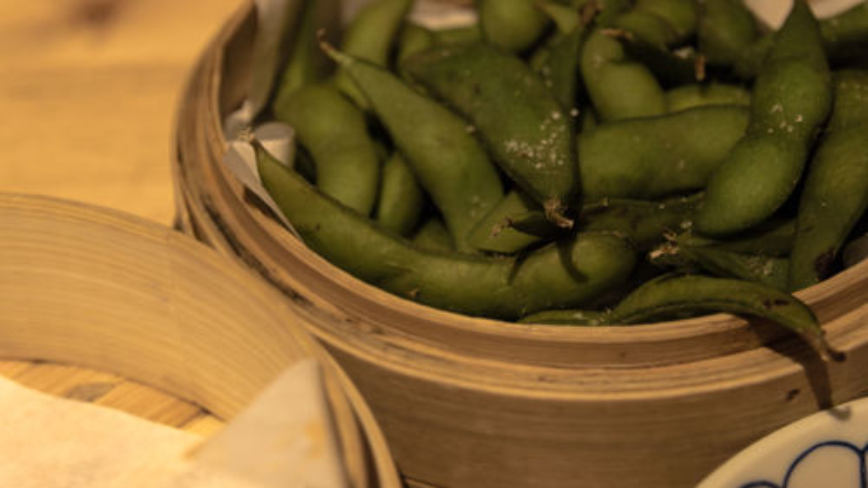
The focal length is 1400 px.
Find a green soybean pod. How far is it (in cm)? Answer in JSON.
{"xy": [441, 268], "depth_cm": 22.3}
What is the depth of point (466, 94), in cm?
24.5
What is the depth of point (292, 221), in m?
0.23
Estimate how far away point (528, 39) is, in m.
0.27
